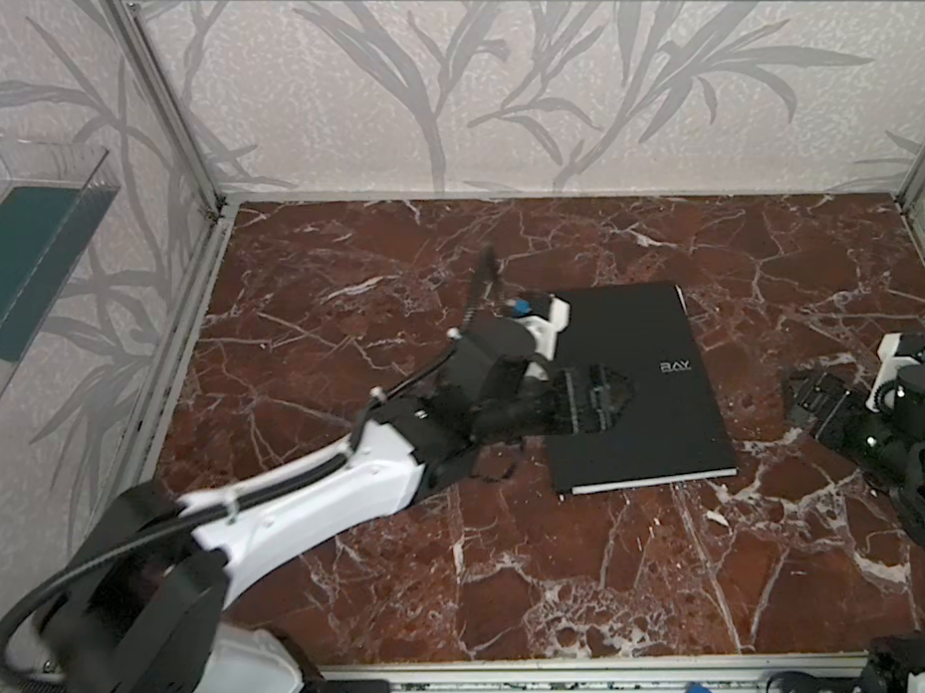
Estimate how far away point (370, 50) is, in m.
1.058
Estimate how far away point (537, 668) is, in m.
0.804
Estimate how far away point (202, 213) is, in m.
1.245
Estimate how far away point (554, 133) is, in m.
1.189
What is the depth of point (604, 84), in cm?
111.9
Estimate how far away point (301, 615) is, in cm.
82.3
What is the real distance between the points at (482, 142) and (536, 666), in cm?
75.1
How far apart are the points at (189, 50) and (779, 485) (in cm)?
100.4
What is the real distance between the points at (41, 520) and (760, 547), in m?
0.847
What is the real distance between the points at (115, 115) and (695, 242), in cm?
87.1
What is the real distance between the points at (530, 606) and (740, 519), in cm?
27.7
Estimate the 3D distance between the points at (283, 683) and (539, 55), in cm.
83.0
